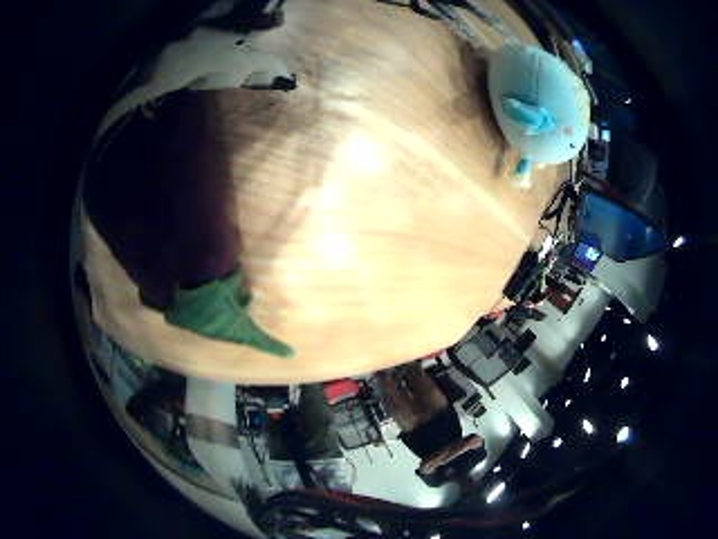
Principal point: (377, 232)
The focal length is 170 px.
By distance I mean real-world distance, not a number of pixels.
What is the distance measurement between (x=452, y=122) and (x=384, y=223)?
0.097m

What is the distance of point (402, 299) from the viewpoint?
0.181m

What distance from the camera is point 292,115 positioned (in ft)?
0.221

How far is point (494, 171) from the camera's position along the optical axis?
0.146 metres

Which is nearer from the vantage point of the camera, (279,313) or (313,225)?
(313,225)

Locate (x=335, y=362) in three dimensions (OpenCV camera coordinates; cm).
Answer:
(-5.4, 15.3, 19.7)

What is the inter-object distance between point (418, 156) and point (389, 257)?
8.3cm

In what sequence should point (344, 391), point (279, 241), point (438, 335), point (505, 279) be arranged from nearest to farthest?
point (279, 241) → point (438, 335) → point (505, 279) → point (344, 391)

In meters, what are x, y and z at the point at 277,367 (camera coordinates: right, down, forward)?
(-0.119, 0.143, 0.158)

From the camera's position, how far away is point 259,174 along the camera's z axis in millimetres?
75

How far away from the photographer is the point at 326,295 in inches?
5.30

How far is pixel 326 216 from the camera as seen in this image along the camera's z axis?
0.104 meters

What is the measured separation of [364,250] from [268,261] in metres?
0.070

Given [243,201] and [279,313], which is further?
[279,313]

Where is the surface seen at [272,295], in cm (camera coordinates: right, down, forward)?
(-7.8, 3.5, 11.3)

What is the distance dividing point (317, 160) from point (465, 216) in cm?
14.6

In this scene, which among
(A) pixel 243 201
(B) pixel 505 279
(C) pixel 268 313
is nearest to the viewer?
(A) pixel 243 201

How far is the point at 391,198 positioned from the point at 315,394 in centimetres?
96.4

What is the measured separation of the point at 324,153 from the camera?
0.085 m

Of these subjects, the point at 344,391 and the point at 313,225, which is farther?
the point at 344,391

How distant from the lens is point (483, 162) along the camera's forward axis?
0.440ft

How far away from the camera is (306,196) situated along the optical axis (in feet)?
0.303

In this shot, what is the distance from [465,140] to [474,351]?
15.448ft
